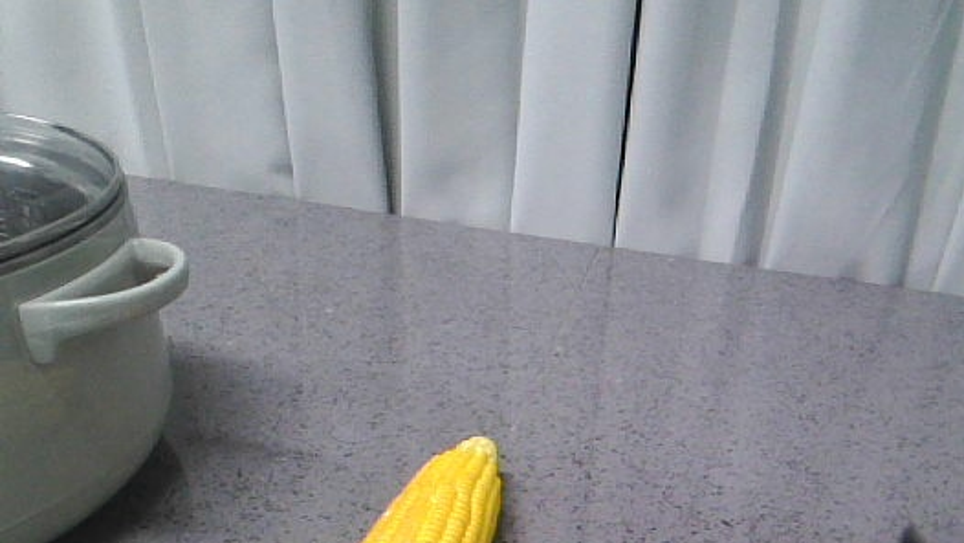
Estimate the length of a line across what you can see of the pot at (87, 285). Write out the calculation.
Real size ≈ 16.6 cm
Opposite edges: (94, 142), (94, 509)
Size in pixels = 509 - 142 = 367 px
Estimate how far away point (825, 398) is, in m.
0.57
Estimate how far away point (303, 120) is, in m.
0.76
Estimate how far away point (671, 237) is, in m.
0.76
